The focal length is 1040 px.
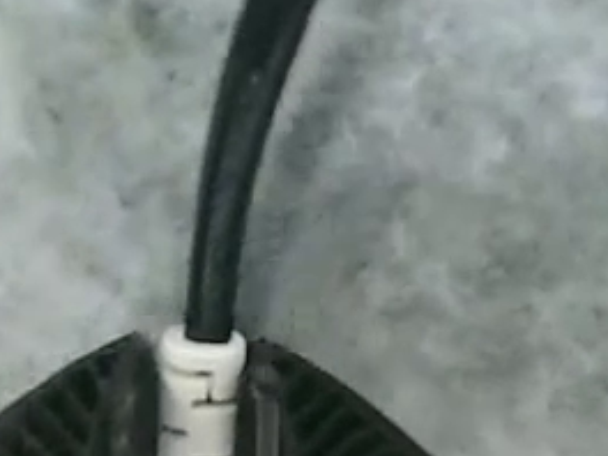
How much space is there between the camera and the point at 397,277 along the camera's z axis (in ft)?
0.404

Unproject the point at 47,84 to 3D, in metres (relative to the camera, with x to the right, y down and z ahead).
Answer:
(-0.028, -0.016, 0.112)

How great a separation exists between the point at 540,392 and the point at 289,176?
0.139ft

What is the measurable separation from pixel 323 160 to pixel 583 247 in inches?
1.25

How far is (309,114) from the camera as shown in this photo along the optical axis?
0.372 ft

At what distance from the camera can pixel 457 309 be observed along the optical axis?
0.411ft

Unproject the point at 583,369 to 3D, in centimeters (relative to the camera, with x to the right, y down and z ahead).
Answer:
(3.4, 1.7, 13.0)

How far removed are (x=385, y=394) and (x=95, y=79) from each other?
5.3cm

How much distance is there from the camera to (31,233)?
12.0 cm

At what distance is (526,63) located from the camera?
0.111 metres

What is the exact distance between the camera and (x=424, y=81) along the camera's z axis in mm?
112

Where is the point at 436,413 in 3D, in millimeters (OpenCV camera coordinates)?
(16, 23, 132)

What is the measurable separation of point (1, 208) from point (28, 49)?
0.020 m

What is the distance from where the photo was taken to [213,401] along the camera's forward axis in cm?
12.1

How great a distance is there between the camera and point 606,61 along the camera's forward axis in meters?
0.111

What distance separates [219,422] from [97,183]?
0.103 feet

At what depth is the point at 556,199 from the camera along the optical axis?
11.9 cm
